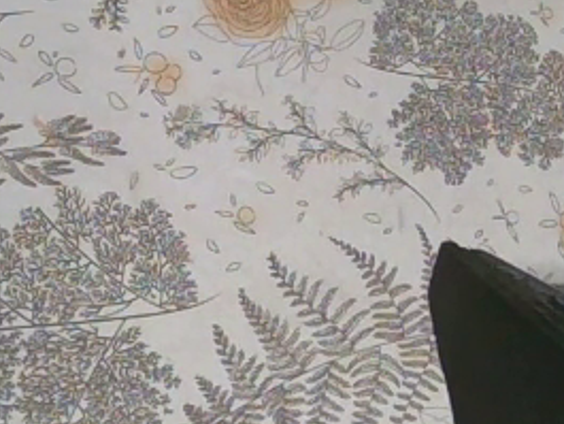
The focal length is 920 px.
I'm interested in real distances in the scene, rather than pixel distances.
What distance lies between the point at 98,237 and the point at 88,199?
0.015 metres

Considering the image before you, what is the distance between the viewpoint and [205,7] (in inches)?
14.68

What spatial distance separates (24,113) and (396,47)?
16.8 cm

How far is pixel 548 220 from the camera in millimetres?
441

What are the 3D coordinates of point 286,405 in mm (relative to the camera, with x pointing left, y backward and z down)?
(-1, -382, 79)

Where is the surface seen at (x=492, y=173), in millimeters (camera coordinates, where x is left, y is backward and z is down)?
(-95, -429, -18)

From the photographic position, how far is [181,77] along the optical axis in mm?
368

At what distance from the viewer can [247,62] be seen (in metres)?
0.380

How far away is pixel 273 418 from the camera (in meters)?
0.380

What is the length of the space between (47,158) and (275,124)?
9.7cm

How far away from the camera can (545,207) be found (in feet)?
1.445

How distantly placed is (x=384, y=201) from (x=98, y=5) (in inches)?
5.83

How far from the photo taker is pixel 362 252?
1.311 feet

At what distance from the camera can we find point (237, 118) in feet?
1.238

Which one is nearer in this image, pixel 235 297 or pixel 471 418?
pixel 471 418

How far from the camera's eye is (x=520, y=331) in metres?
0.116

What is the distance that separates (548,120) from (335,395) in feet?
0.544

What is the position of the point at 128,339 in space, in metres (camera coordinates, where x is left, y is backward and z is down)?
(0.060, -0.355, 0.049)

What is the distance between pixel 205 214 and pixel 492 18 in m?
0.169
